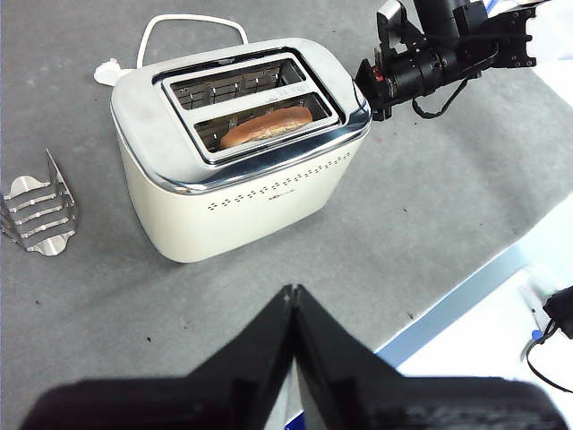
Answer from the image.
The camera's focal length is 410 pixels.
Question: Find out if the point at (132, 99) is farther than 0.68 metres from the camera
True or false?
Answer: False

Question: Find out if the point at (81, 143) is farther than 1 metre from the camera
True or false?
Answer: False

Question: Find out if the point at (106, 354) is farther than 0.2 metres from the camera
True or false?
Answer: True

Question: Find out if the point at (279, 262) is farther than 0.4 metres from the camera
True or false?
Answer: True

